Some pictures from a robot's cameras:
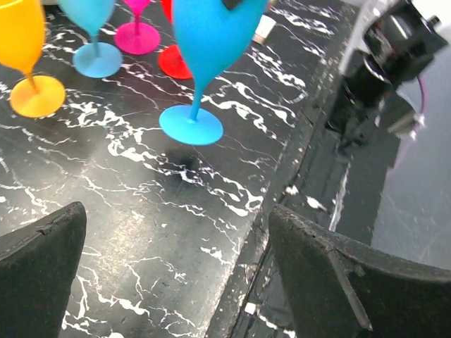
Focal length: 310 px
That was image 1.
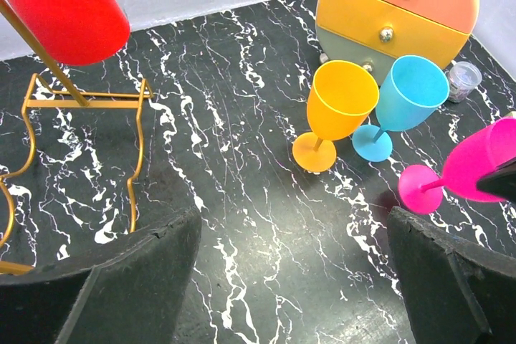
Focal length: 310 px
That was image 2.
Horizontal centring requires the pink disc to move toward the left.
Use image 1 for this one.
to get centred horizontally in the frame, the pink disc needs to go right.
